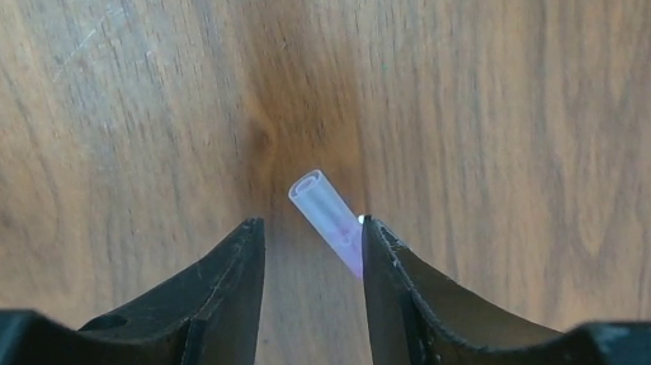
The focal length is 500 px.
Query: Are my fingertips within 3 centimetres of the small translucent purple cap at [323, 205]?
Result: yes
